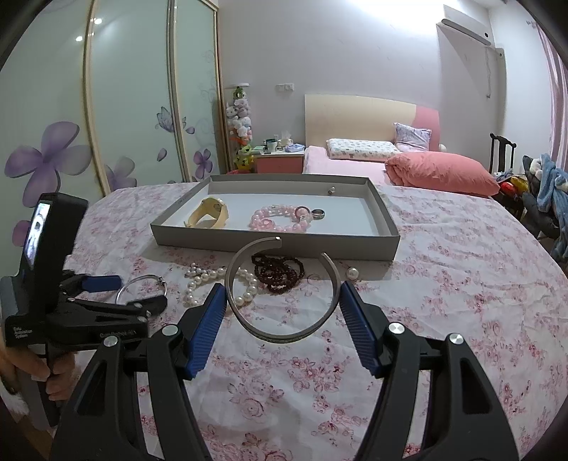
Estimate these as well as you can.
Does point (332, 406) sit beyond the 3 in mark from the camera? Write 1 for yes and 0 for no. 1
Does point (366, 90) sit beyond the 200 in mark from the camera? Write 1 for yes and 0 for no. 0
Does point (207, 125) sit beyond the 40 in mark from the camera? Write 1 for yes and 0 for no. 1
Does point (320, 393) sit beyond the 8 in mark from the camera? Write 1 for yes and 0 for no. 0
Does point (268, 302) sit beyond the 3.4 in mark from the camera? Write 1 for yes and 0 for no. 1
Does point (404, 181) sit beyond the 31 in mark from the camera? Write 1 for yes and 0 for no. 1
